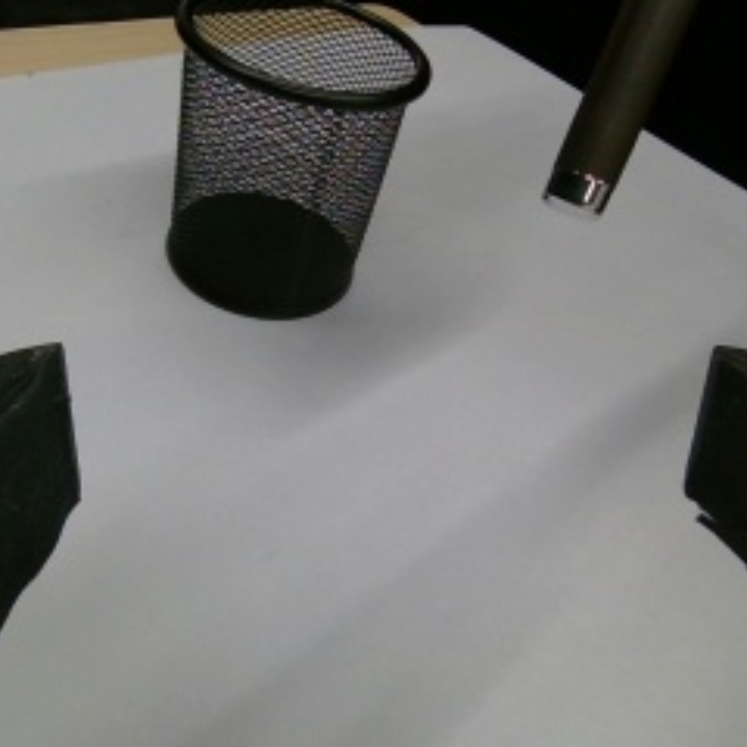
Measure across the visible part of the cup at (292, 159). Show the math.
Physical size ≈ 7.6 cm
Edges: (179, 155), (388, 163)
Size in pixels = √((388 − 179)² + (163 − 155)²) = 209 px
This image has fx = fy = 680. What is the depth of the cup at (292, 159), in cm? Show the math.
Depth = focal length × physical size / size in pixels = 680 × 7.6 / 209 = 24.7 cm
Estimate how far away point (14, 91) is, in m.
0.350
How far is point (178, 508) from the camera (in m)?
0.211
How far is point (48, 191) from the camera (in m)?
0.301
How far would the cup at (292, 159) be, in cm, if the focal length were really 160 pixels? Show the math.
Depth = focal length × physical size / size in pixels = 160 × 7.6 / 209 = 5.8 cm
